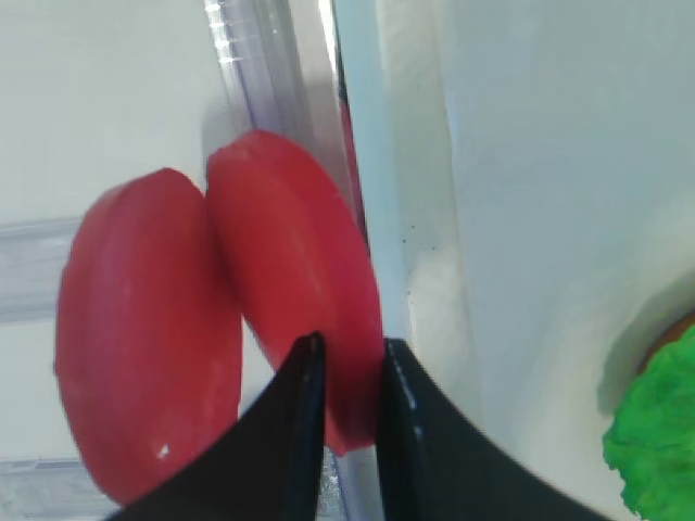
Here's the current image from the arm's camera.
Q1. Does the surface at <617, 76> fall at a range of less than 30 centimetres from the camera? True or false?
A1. true

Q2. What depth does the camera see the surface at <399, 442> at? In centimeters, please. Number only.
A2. 8.6

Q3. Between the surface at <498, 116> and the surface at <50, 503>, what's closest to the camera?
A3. surface at <498, 116>

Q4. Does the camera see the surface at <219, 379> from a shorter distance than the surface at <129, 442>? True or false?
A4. false

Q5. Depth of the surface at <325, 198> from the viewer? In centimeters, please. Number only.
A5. 10.9

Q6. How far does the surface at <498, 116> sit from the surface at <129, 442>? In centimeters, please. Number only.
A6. 12.1

